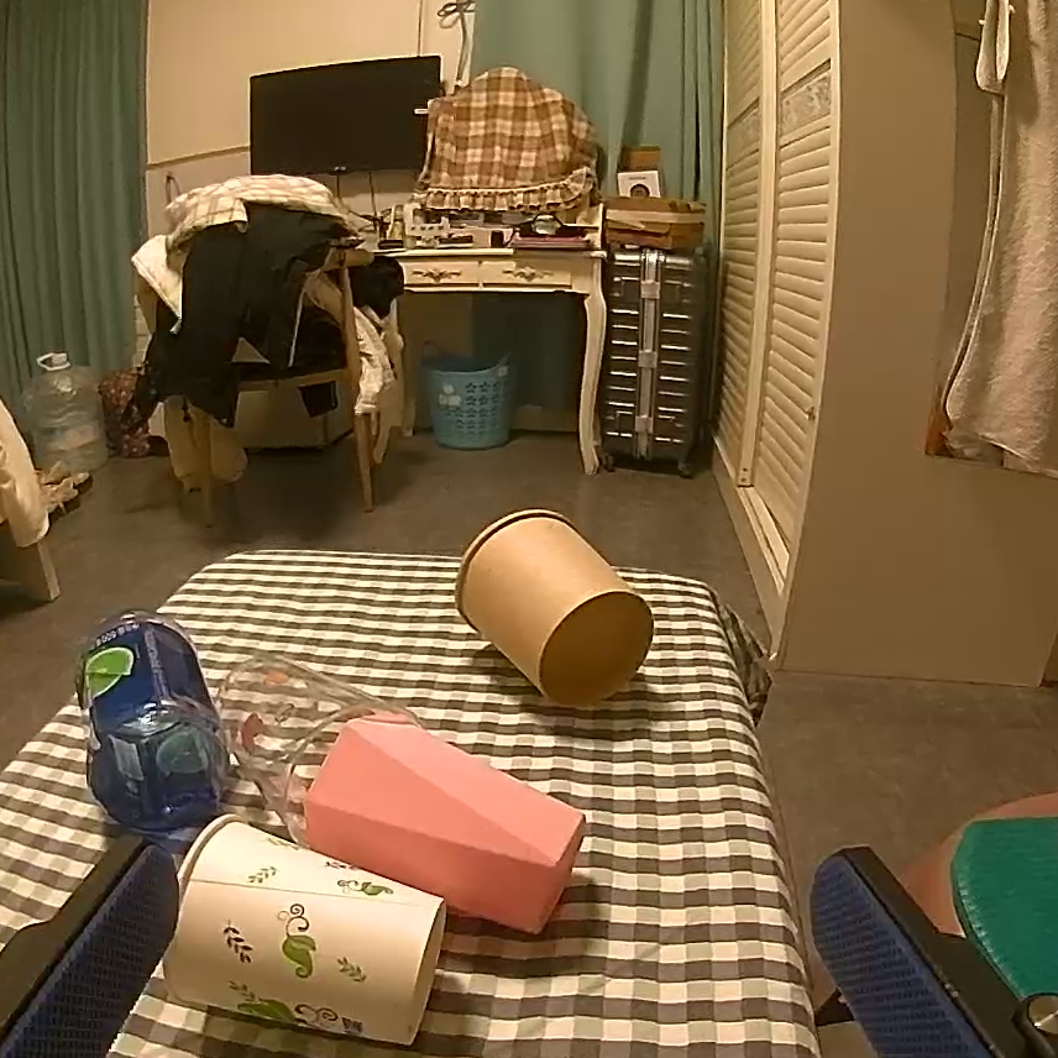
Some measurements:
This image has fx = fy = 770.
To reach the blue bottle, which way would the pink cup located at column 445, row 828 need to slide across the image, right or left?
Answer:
Left
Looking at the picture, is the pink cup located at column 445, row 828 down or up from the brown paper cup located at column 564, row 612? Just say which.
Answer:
Down
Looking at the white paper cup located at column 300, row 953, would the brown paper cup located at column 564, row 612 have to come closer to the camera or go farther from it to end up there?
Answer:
Closer
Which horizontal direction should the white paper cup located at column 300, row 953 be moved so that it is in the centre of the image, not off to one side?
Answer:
Right
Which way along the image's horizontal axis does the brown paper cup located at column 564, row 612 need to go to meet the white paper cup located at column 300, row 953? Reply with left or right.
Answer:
Left
